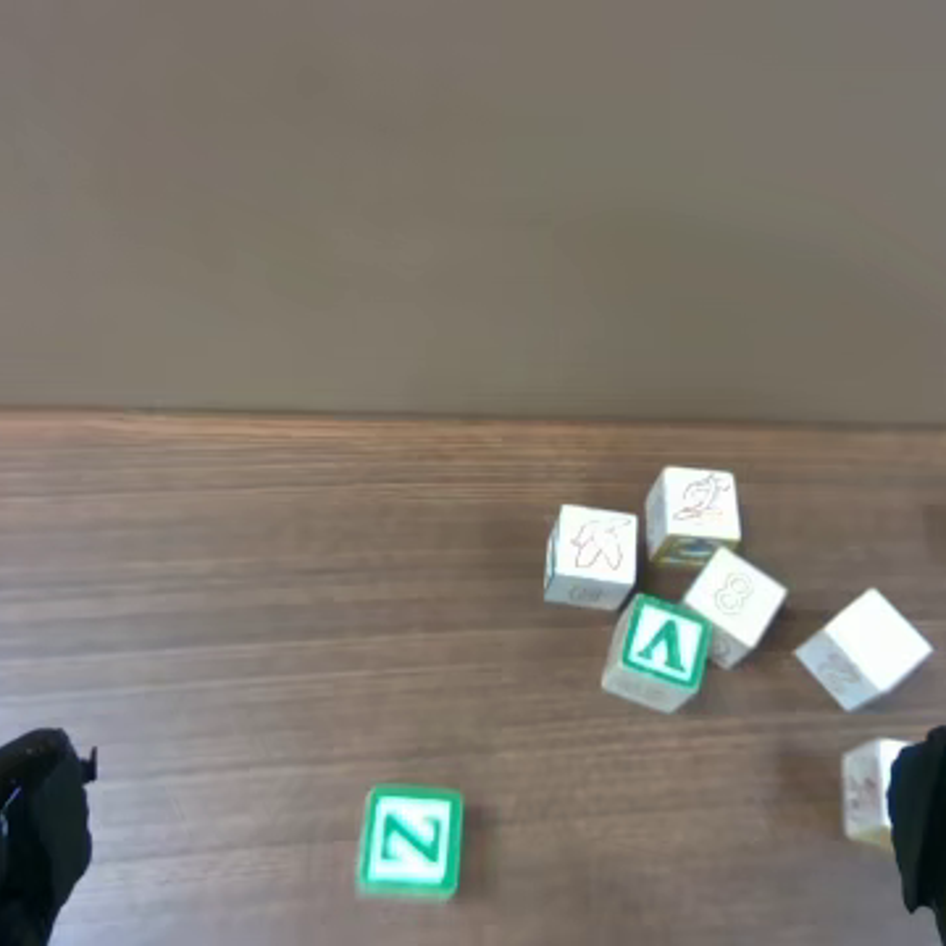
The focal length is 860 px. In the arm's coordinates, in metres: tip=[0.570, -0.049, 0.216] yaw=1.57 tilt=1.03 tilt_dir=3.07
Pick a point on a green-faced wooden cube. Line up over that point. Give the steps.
Green-faced wooden cube: pixel (411, 823)
Spot straight below the gripper: (427, 933)
Error right in the picture ≈ -0.008 m
Error up in the picture ≈ 0.029 m
Picture right, in the arm's axes = (cos(yaw), sin(yaw)) = (cos(1.57), sin(1.57)) = (0.001, 1.000)
Picture up, in the arm's axes = (-sin(yaw), cos(yaw)) = (-1.000, 0.001)
Move = error right · picture right + error up · picture up = -0.008 · (0.001, 1.000) + 0.029 · (-1.000, 0.001) = (-0.029, -0.008) m
Target = tip + move = (0.570, -0.049) + (-0.029, -0.008) = (0.541, -0.057) m
Length of the move = √((-0.029)² + (-0.008)²) = 0.030 m
Lined up to begin with (within 0.02 m)? 0.030 ≥ 0.02, so no
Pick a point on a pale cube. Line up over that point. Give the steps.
Pale cube: pixel (731, 595)
Spot straight below the gripper: (427, 933)
Error right in the picture ≈ 0.109 m
Error up in the picture ≈ 0.114 m
Picture right, in the arm's axes = (cos(yaw), sin(yaw)) = (cos(1.57), sin(1.57)) = (0.001, 1.000)
Picture up, in the arm's axes = (-sin(yaw), cos(yaw)) = (-1.000, 0.001)
Move = error right · picture right + error up · picture up = 0.109 · (0.001, 1.000) + 0.114 · (-1.000, 0.001) = (-0.114, 0.109) m
Target = tip + move = (0.570, -0.049) + (-0.114, 0.109) = (0.456, 0.060) m
Length of the move = √((-0.114)² + 0.109²) = 0.158 m
Lined up to begin with (within 0.02 m)? 0.158 ≥ 0.02, so no
